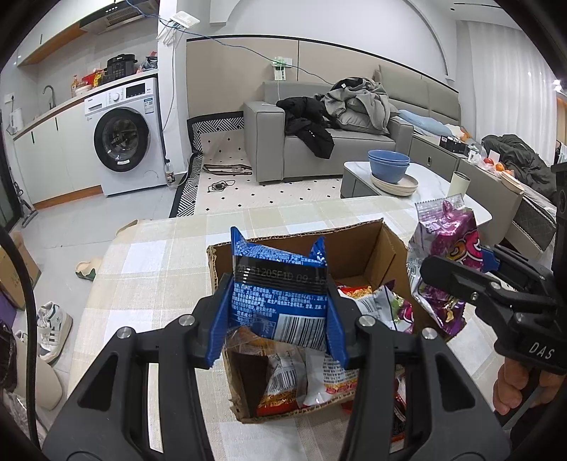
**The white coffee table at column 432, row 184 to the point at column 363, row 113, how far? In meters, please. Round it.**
I'd say 1.4 m.

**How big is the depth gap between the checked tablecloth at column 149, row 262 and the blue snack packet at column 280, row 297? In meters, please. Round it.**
Around 0.3 m, I think.

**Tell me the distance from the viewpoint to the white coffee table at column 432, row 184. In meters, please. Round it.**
Around 1.1 m.

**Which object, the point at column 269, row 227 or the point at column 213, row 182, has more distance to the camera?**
The point at column 213, row 182, by depth.

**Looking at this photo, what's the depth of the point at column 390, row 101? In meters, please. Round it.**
That's 2.4 m.

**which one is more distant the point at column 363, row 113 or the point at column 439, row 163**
The point at column 363, row 113, I'd say.

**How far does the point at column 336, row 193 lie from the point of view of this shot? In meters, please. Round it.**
Roughly 1.9 m from the viewpoint.

